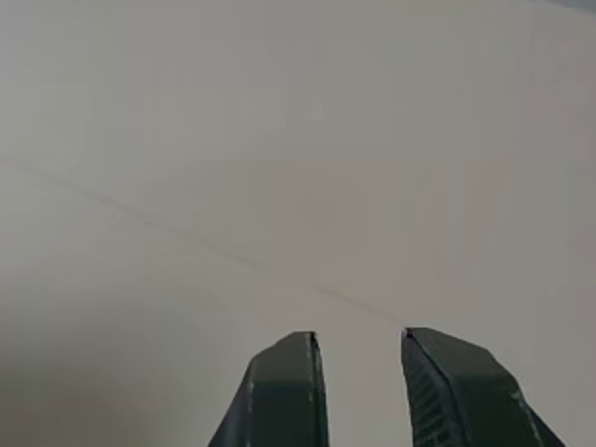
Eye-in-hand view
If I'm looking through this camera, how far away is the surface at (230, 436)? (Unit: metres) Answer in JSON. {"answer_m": 0.072}
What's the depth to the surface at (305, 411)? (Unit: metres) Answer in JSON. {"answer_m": 0.073}
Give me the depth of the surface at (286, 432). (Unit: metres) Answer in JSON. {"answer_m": 0.071}
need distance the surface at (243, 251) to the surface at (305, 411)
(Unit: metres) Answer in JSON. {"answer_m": 0.244}
